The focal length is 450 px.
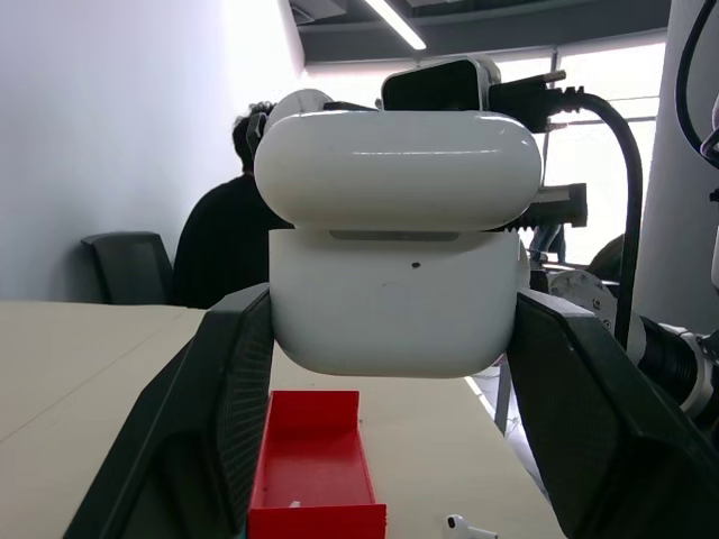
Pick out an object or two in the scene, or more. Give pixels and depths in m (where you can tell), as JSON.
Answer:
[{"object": "case", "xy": [399, 304], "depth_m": 0.087}, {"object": "person", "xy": [226, 253]}]

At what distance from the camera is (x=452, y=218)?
3.09 inches

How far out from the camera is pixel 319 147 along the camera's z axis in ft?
0.244

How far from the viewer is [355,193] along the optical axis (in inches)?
3.03

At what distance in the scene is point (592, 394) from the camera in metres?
0.064

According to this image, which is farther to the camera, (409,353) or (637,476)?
(409,353)

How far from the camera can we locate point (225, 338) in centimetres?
7.2

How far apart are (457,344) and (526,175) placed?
3.3cm

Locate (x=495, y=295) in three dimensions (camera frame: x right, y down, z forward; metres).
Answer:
(0.026, 0.004, 0.085)

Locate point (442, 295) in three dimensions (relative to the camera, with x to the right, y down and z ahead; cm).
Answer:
(1.6, 0.5, 8.6)

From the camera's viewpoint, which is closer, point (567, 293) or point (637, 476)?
point (637, 476)

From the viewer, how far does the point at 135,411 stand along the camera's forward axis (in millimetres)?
62

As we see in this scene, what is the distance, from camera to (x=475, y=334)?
3.35 inches

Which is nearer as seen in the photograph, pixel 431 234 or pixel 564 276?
pixel 431 234

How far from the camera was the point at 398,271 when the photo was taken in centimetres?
8.7

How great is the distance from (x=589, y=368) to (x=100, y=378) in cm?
51.8

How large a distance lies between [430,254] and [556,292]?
217 mm
